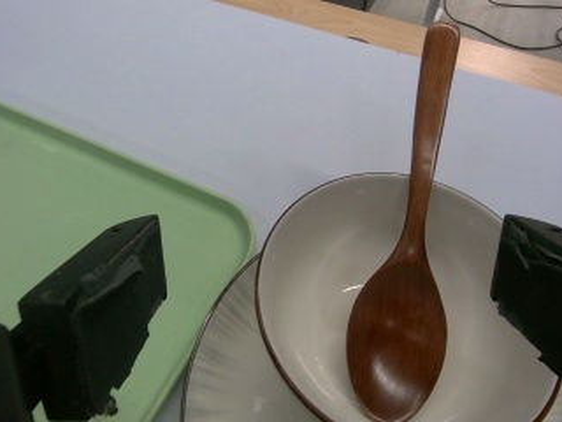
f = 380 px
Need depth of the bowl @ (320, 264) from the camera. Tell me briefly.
Looking through the camera, the bowl @ (320, 264) is about 0.188 m away.

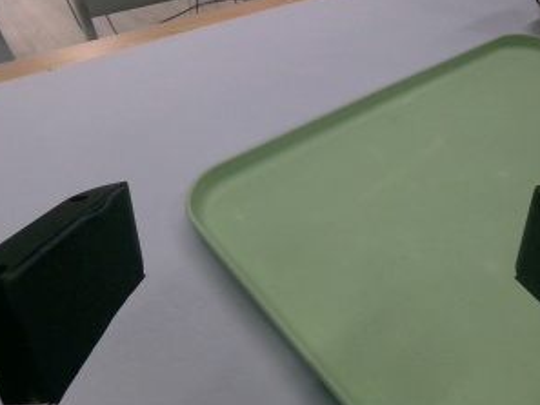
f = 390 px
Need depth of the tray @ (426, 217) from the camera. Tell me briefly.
Looking through the camera, the tray @ (426, 217) is about 0.212 m away.

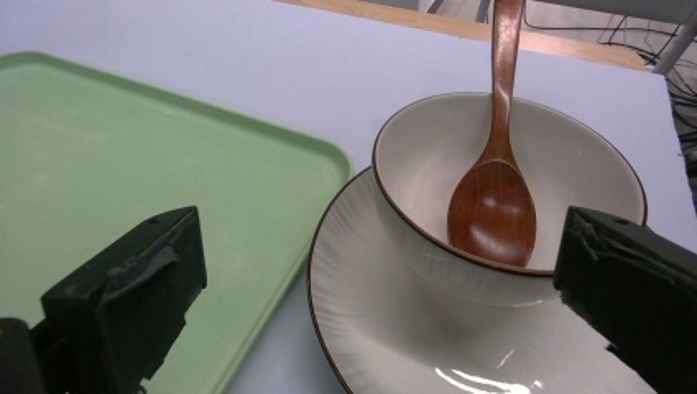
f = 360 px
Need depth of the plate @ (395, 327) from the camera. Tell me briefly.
Looking through the camera, the plate @ (395, 327) is about 0.176 m away.

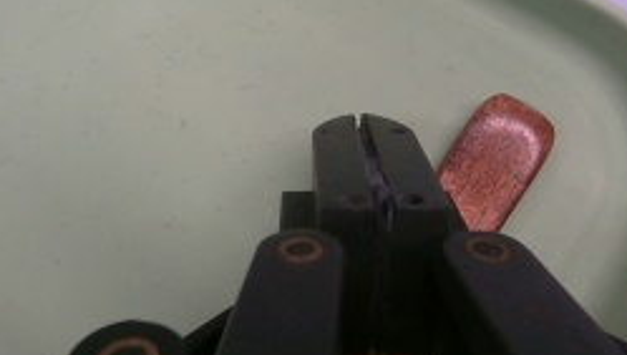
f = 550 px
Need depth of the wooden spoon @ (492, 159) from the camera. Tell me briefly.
Looking through the camera, the wooden spoon @ (492, 159) is about 0.106 m away.

